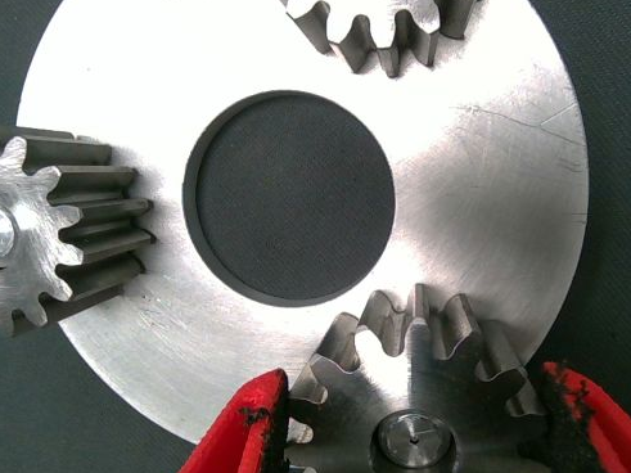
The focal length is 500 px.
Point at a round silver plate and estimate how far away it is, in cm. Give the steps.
Pixel: (165, 37)
Endpoints: (146, 197), (576, 104)
Apparent span = sqrt((576 - 146)^2 + (197 - 104)^2) = 440 px
Real span ≈ 10.2 cm
Distance from the camera = focal length * real span / apparent span = 500 * 10.2 / 440 = 11.6 cm
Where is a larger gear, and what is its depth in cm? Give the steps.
Pixel: (415, 404)
Endpoints: (290, 458), (536, 398)
Apparent span = sqrt((536 - 290)^2 + (458 - 398)^2) = 253 px
Real span ≈ 4.5 cm
Distance from the camera = focal length * real span / apparent span = 500 * 4.5 / 253 = 8.9 cm
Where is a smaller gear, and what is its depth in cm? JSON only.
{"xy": [48, 239], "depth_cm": 9.3}
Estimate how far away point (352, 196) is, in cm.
12.1
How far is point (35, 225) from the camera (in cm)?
9.3
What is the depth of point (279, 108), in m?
0.119
